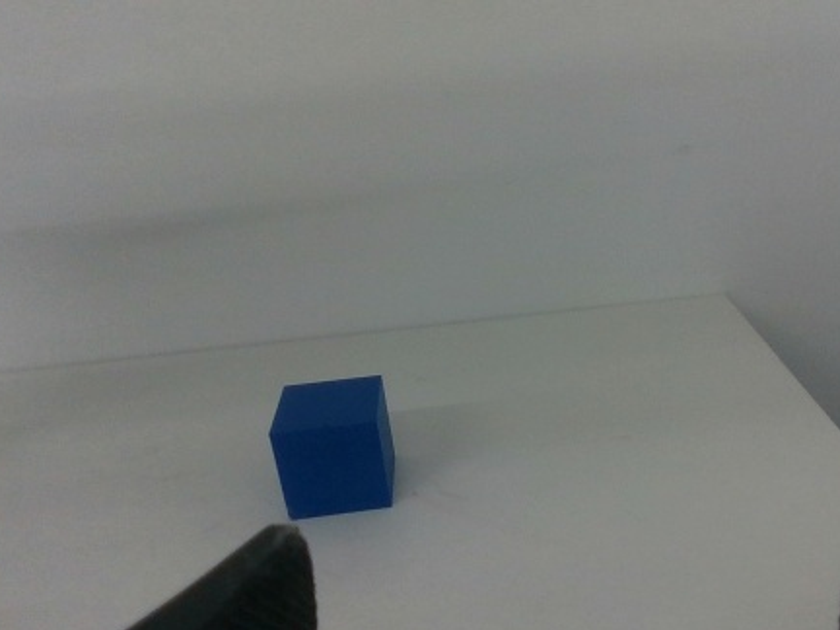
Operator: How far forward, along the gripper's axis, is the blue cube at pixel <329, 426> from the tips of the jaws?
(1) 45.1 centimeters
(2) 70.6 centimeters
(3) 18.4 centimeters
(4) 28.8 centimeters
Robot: (4) 28.8 centimeters
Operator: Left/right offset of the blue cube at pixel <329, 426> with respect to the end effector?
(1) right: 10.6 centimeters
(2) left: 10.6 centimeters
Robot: (2) left: 10.6 centimeters
